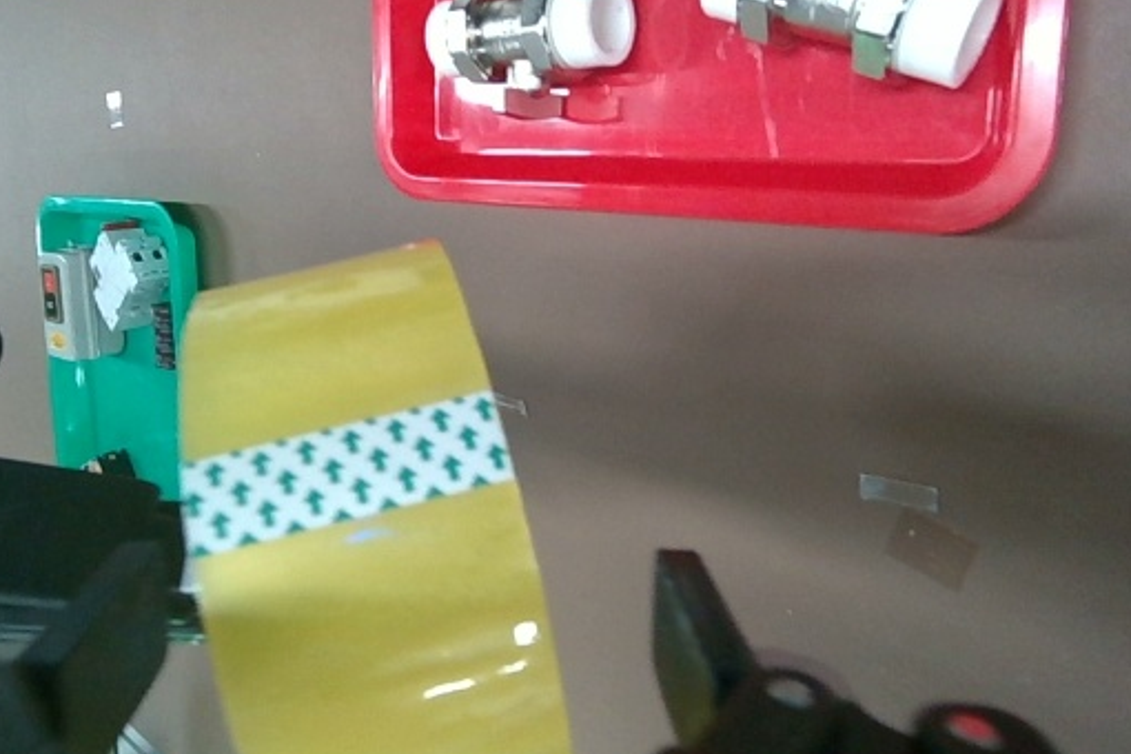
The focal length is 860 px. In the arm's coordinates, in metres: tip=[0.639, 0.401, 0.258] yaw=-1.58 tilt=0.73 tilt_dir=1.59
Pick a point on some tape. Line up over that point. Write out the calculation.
Tape: at (360, 613)
Where the gripper would land: (418, 570)
Error right in the image ≈ 0.005 m, after correcting for the viewing angle (in raw pixels, the point is left of the landing spot)
Error up in the image ≈ 0.001 m
Image right, in the arm's axes = (cos(yaw), sin(yaw)) = (cos(-1.58), sin(-1.58)) = (-0.009, -1.000)
Image up, in the arm's axes = (-sin(yaw), cos(yaw)) = (1.000, -0.009)
Move = error right · image right + error up · image up = 0.005 · (-0.009, -1.000) + 0.001 · (1.000, -0.009) = (0.001, -0.005) m
Goal = tip + move = (0.639, 0.401) + (0.001, -0.005) = (0.640, 0.396) m
Length of the move = √(0.001² + (-0.005)²) = 0.005 m
Lined up before moving (within 0.02 m)? 0.005 < 0.02, so yes
